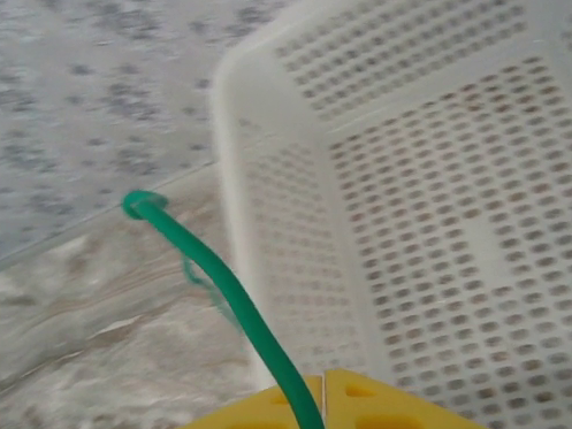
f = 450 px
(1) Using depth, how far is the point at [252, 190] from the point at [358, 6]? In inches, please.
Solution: It comes to 6 inches.
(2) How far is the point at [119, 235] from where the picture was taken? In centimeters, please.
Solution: It's roughly 47 centimeters from the lens.
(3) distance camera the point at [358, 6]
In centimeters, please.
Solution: Maybe 29 centimeters.
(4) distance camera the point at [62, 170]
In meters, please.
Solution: 0.43 meters.
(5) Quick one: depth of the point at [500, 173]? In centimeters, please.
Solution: The camera is 30 centimeters from the point at [500, 173].
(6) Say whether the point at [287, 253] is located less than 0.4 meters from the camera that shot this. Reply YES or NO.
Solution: YES
